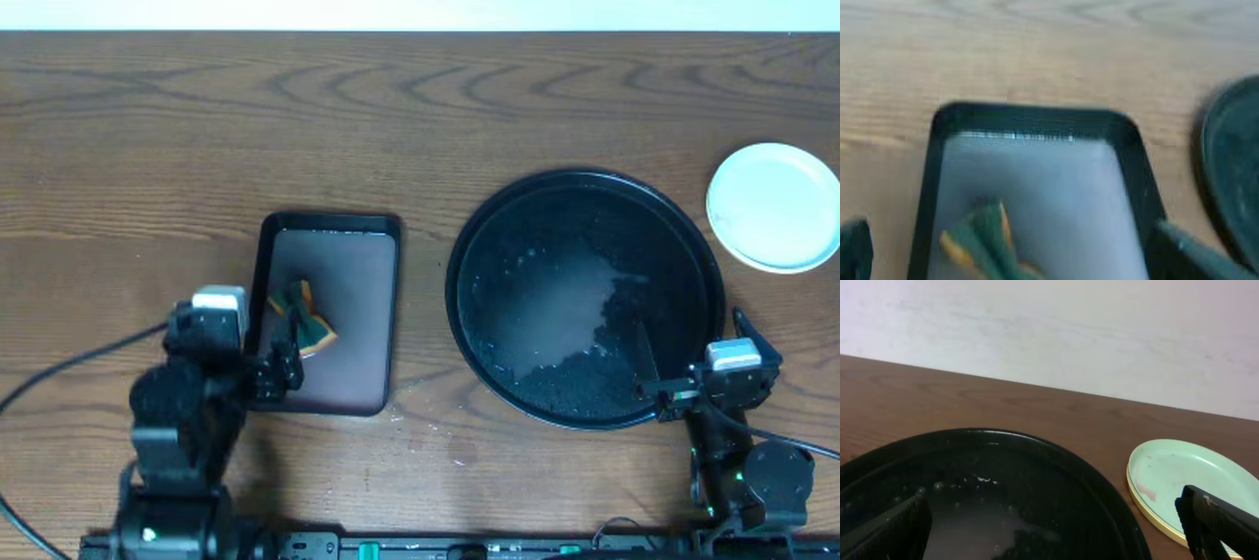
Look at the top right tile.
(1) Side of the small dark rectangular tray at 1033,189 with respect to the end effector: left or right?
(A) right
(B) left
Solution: (A) right
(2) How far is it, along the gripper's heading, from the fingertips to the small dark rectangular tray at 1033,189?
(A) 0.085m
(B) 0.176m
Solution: (B) 0.176m
